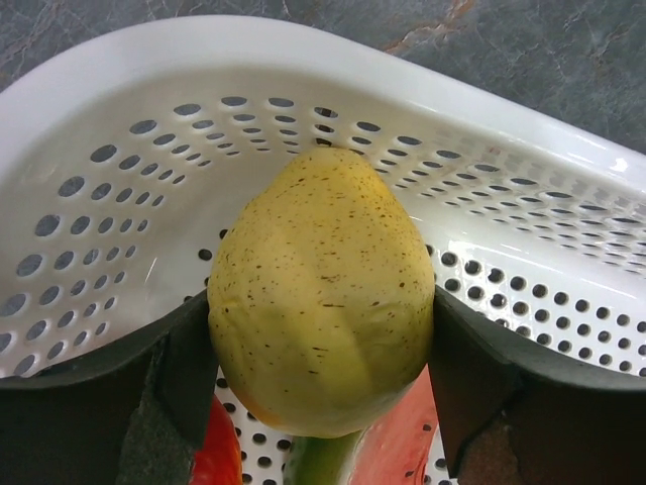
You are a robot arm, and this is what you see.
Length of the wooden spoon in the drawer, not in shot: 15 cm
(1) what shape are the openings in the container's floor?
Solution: They're small and round, laid out in a regular pattern.
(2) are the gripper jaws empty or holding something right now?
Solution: holding something
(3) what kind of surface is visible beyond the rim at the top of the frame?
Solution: It's a dark grey, stone-look surface with some brownish veining.
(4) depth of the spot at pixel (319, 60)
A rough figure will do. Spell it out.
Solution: Three inches
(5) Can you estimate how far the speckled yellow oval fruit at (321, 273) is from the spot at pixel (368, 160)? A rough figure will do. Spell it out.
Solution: Two inches
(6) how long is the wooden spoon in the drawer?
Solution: The wooden spoon is 15 cm long.
